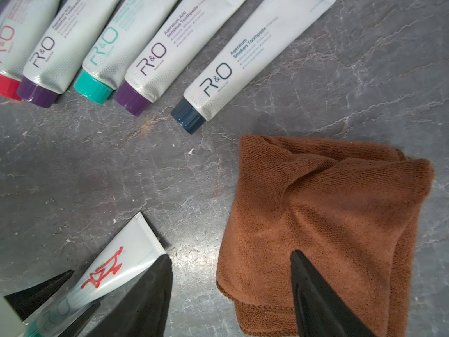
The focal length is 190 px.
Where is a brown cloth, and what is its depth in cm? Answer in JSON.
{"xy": [328, 204], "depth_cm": 15.7}
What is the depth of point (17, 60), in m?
0.197
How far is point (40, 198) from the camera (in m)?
0.220
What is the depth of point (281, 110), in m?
0.181
